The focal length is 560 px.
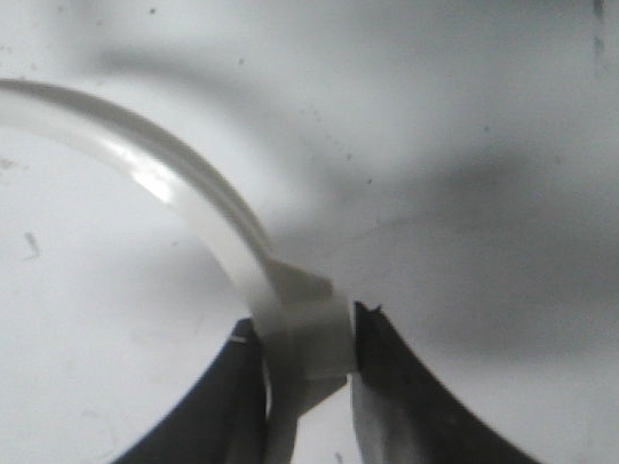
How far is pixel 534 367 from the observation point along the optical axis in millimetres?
168

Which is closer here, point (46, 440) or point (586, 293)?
point (586, 293)

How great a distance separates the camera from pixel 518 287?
0.160 meters

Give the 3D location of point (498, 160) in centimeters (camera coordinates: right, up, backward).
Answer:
(5.0, 1.9, -14.9)

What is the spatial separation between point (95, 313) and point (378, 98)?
102 mm

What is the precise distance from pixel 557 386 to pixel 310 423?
74mm

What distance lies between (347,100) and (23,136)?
0.286 ft

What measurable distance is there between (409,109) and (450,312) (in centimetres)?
6.0

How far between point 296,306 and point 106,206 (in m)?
0.073

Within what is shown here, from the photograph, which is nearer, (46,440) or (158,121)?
(158,121)

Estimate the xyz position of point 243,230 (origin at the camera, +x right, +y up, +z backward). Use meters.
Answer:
(-0.013, 0.000, -0.106)

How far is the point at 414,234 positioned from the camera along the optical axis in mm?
156

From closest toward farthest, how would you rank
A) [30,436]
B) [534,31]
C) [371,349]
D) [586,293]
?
[371,349], [534,31], [586,293], [30,436]

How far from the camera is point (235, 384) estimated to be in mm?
86

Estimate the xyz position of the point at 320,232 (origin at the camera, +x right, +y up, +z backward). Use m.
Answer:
(0.003, 0.000, -0.156)

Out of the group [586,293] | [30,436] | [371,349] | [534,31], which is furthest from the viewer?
[30,436]

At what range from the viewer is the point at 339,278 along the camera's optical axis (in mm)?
161

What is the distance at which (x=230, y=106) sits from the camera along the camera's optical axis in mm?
145

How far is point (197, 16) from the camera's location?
0.138m

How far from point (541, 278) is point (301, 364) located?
8.4cm

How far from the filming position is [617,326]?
0.164 metres

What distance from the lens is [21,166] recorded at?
153 millimetres

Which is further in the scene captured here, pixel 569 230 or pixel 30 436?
pixel 30 436
